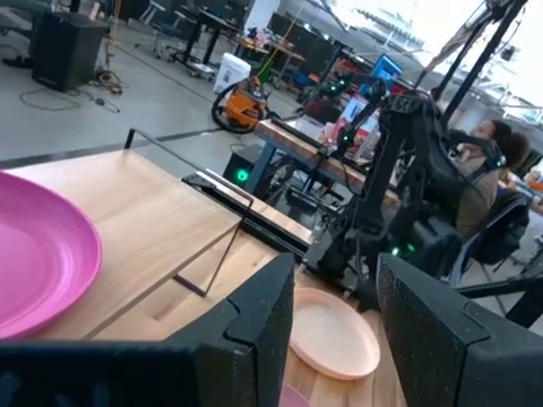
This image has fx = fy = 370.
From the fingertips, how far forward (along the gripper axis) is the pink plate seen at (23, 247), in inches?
6.6 in

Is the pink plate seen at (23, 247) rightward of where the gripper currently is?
no

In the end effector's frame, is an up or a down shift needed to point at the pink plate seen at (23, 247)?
down

